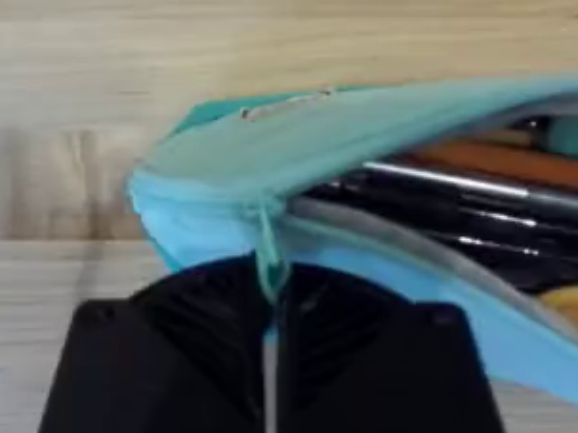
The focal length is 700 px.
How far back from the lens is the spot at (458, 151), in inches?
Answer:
9.8
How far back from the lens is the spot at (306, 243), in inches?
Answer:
7.8
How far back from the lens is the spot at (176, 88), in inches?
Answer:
11.2
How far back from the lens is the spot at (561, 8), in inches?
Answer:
11.2
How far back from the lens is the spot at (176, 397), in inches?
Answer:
4.7
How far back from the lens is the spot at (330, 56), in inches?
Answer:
11.2
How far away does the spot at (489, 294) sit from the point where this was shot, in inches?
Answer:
8.0
